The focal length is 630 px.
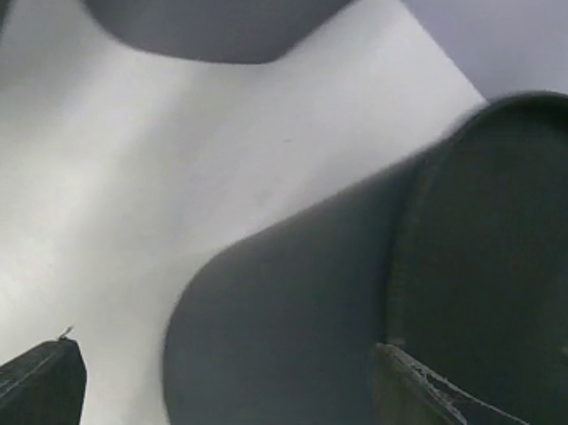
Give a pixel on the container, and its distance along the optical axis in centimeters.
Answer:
(222, 356), 35.7 centimeters

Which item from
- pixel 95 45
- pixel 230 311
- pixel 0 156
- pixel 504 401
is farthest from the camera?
pixel 95 45

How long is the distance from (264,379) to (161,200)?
0.20 meters

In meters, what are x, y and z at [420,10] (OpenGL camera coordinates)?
(0.146, 0.215, -0.715)

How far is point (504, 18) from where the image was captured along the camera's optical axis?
2.256 feet

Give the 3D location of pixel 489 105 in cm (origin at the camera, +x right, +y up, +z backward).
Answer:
(8.7, 4.5, -28.1)

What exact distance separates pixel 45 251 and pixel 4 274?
31 millimetres

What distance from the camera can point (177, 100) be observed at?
498mm

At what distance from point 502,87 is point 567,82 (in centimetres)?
6.6

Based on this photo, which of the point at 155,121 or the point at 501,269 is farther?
the point at 155,121

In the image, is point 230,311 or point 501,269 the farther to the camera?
point 230,311

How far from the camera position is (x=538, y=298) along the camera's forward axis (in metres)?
0.29

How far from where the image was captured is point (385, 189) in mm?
278

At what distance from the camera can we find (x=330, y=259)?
284mm

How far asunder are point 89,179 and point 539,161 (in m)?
0.29

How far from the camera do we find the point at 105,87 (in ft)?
1.54

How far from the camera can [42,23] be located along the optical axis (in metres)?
0.46

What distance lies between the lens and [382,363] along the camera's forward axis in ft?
0.43
